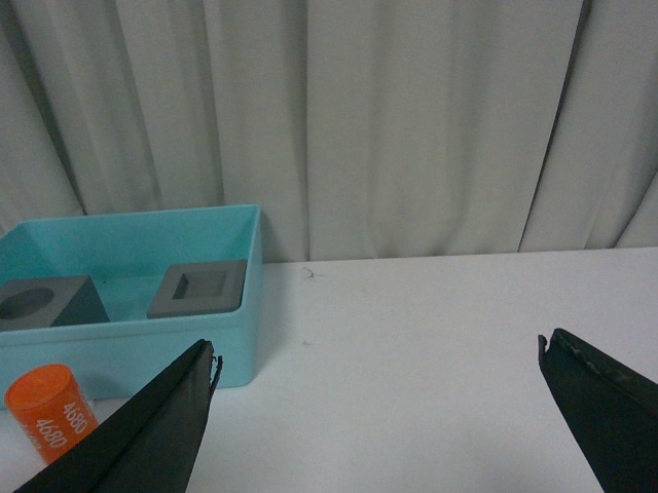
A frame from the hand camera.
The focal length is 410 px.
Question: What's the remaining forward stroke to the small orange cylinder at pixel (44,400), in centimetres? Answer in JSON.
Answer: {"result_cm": 13.6}

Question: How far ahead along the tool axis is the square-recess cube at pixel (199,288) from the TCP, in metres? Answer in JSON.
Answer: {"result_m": 0.291}

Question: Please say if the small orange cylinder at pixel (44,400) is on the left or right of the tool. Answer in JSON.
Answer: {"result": "left"}

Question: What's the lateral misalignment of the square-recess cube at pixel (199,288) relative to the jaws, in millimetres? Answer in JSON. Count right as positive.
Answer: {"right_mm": -151}

